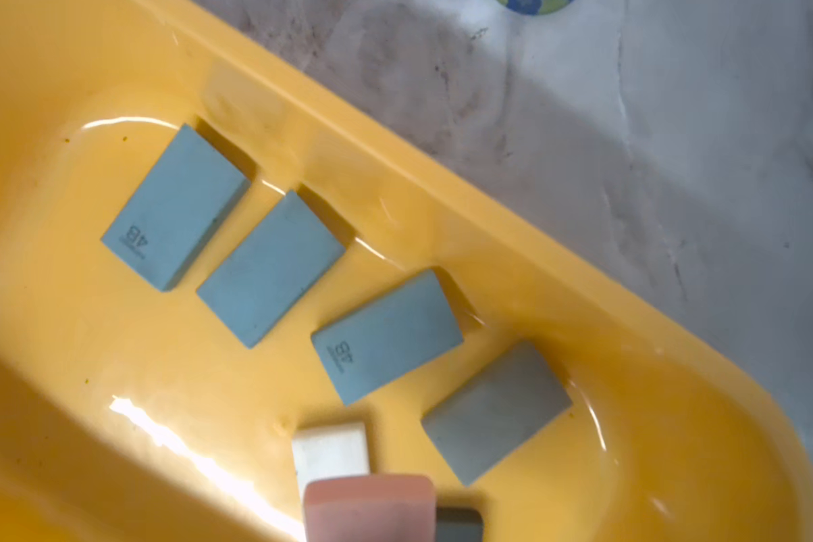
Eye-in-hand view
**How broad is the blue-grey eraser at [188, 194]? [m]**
about 0.026m

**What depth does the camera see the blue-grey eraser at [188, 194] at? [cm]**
about 14.2cm

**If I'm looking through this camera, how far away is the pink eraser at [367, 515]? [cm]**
about 8.3cm

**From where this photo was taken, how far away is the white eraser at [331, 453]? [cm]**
about 14.9cm

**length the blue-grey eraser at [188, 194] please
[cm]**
about 4.3cm

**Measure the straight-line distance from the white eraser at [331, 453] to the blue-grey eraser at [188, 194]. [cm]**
about 8.9cm

